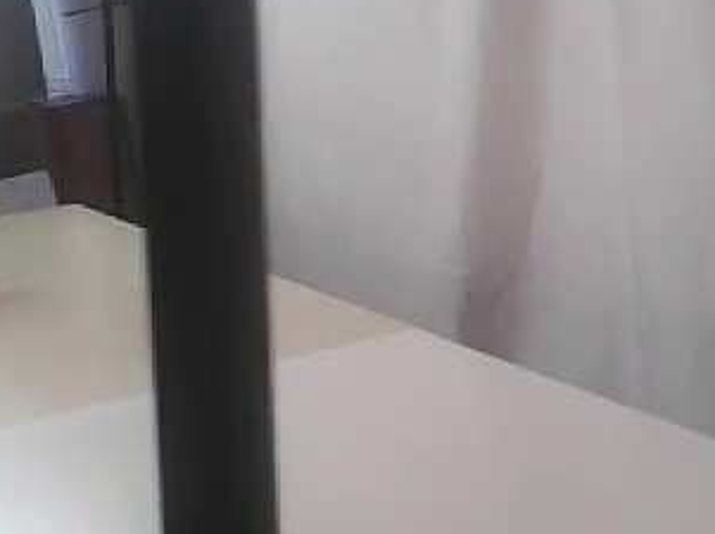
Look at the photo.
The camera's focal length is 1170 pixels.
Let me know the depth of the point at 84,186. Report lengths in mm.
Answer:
Close to 3195 millimeters.
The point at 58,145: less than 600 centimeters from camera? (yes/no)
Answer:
yes
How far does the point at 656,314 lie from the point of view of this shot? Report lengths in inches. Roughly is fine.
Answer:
I'd say 39 inches.
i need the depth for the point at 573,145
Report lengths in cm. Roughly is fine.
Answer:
105 centimeters or so.
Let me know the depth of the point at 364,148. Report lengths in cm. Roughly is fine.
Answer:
That's 140 centimeters.
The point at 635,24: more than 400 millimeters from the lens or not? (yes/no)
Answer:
yes
